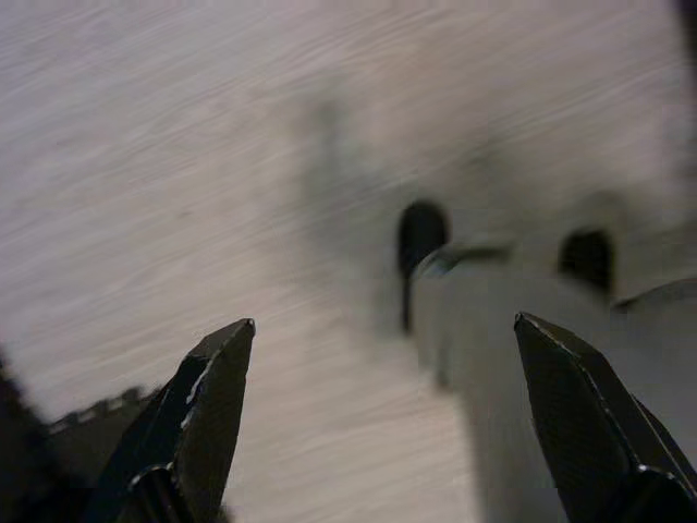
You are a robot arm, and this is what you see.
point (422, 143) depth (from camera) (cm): 60.1
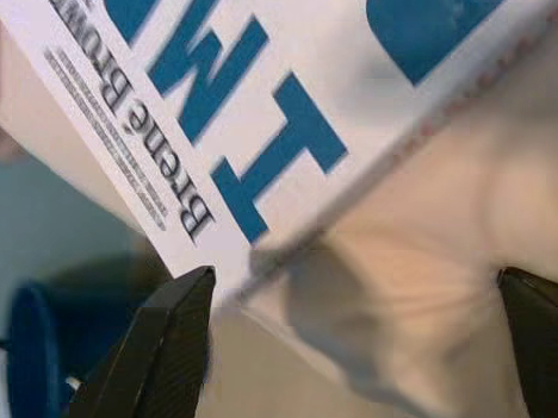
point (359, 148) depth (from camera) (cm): 9.8
